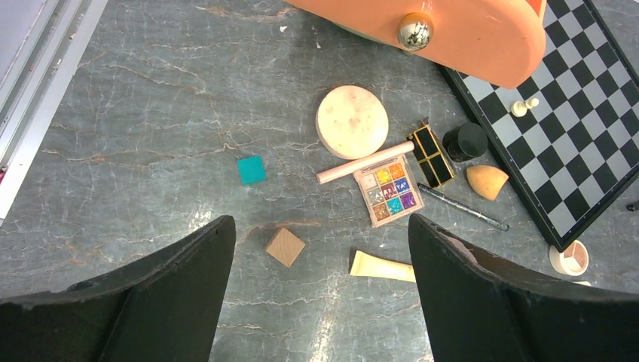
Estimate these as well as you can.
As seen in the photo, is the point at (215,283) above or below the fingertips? below
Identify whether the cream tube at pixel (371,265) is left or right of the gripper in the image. right
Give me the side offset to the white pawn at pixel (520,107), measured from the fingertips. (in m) 0.267 meters to the right
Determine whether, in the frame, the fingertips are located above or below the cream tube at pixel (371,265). above
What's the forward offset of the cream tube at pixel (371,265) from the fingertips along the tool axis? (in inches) 3.1 inches
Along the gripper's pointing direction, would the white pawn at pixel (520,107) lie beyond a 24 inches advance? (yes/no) no
